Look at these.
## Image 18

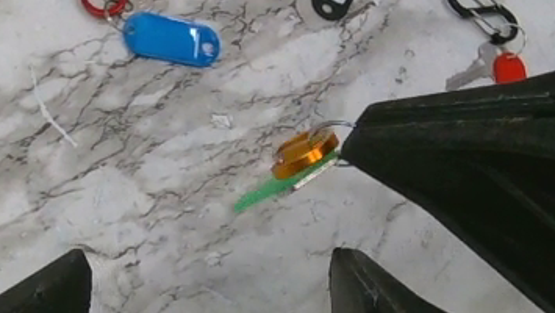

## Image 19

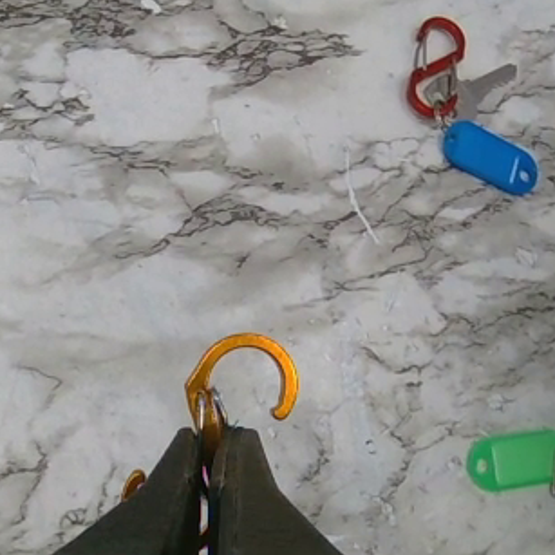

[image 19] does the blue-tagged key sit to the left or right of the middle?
right
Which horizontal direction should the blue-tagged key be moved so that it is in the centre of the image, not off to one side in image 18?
right
